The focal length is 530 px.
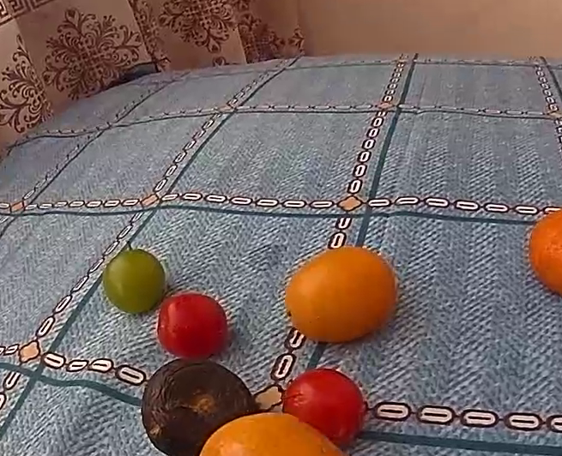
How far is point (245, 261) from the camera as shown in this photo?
0.264 metres

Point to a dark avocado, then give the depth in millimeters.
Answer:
(194,407), 169 millimeters

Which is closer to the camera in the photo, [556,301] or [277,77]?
[556,301]

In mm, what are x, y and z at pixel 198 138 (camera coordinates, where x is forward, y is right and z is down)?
(385, -60, -68)

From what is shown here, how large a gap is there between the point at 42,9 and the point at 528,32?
88.2 cm

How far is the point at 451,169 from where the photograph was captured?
11.53 inches

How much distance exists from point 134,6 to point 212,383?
628 millimetres

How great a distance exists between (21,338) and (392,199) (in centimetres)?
20.9

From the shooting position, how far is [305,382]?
16.9 cm

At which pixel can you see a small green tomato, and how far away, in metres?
(134,279), 0.236 metres

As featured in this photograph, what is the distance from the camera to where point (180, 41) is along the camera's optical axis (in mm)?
801

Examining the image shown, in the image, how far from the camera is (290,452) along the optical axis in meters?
0.096

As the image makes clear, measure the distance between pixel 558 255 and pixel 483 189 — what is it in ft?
0.285

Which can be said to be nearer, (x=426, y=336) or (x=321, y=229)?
(x=426, y=336)

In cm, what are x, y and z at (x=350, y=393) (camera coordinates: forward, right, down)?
(16.6, 2.3, 5.4)

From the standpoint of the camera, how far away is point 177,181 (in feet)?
1.112

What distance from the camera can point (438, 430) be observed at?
16.6cm

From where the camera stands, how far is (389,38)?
3.583 feet

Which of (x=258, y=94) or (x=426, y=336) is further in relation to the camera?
(x=258, y=94)
